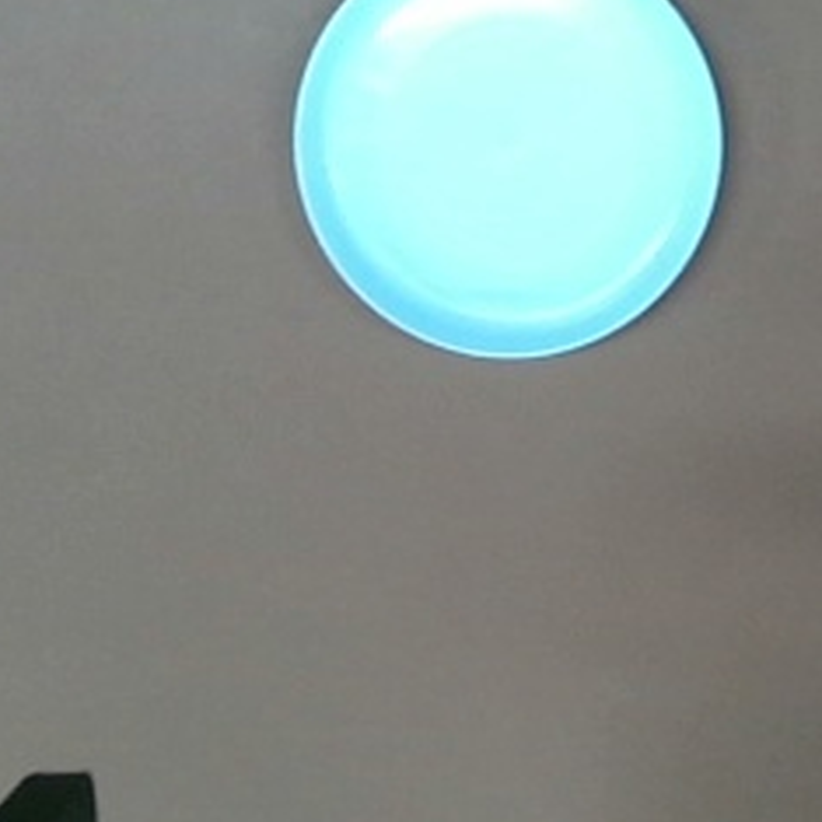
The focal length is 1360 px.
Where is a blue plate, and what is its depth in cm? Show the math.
Location: (512, 134)
Edges: (295, 143), (722, 143)
Size in the image = 722 - 295 = 427 px
Physical size: about 18.7 cm
Depth = focal length * physical size / size in the image = 1360 * 18.7 / 427 = 59.6 cm
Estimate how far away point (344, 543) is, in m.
0.649
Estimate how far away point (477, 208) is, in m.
0.606
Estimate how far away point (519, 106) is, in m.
0.595
